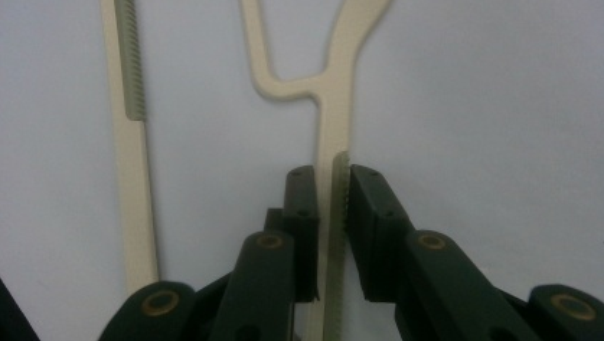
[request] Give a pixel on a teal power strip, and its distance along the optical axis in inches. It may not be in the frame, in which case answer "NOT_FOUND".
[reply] NOT_FOUND
